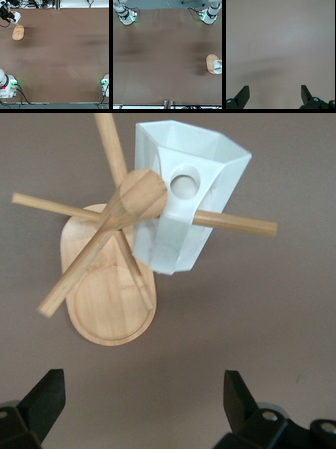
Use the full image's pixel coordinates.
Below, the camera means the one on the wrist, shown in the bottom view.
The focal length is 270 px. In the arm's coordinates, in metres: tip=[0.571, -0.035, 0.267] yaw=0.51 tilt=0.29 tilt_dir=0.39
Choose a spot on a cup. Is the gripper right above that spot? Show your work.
Cup: pixel (181, 190)
Where the gripper would land: (105, 304)
Gap right in the picture ≈ 0.026 m
Gap up in the picture ≈ 0.117 m
Picture right, in the arm's axes = (cos(yaw), sin(yaw)) = (cos(0.51), sin(0.51)) = (0.873, 0.488)
Picture up, in the arm's axes = (-sin(yaw), cos(yaw)) = (-0.488, 0.873)
Move = gap right * picture right + gap up * picture up = 0.026 * (0.873, 0.488) + 0.117 * (-0.488, 0.873) = (-0.034, 0.115) m
New position = tip + move = (0.571, -0.035) + (-0.034, 0.115) = (0.537, 0.080) m
Distance to move = sqrt((-0.034)^2 + 0.115^2) = 0.120 m
Lined up (within 0.02 m)? 0.120 >= 0.02, so no
